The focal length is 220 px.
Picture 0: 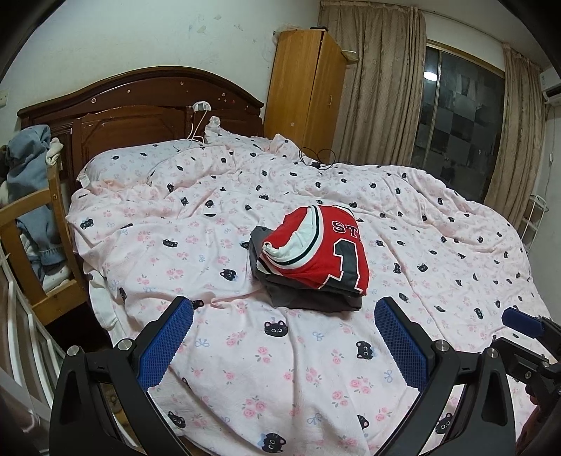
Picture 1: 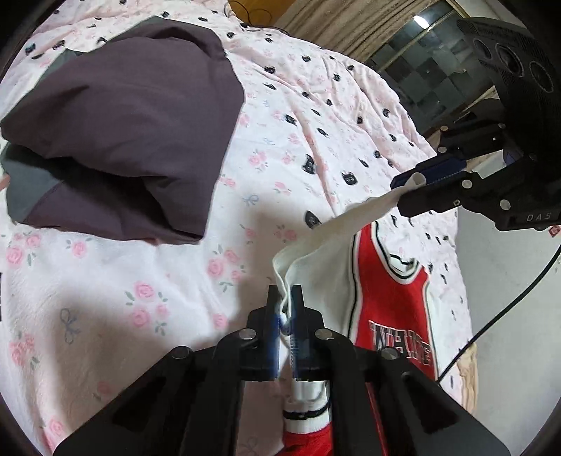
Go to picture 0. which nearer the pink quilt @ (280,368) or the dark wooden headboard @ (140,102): The pink quilt.
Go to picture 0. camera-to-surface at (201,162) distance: 77.9cm.
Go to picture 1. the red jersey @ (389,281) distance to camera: 24.8cm.
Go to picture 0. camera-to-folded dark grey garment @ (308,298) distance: 31.9cm.
